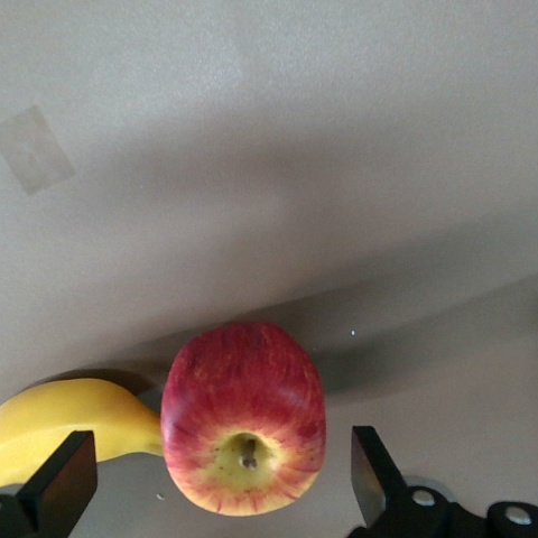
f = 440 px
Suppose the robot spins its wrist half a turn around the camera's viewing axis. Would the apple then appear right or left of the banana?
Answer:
left
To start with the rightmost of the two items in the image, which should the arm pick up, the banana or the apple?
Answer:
the apple
